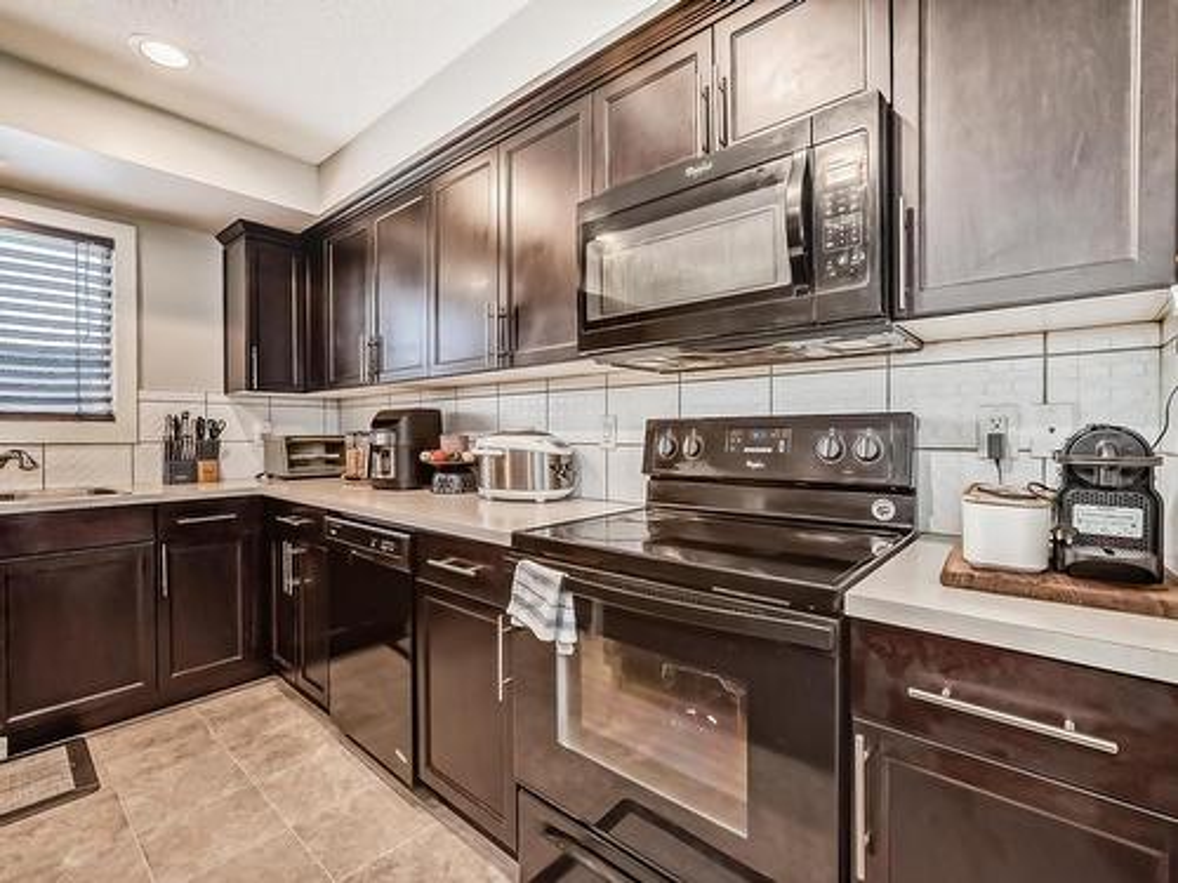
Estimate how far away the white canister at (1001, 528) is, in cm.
97.5
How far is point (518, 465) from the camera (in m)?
2.06
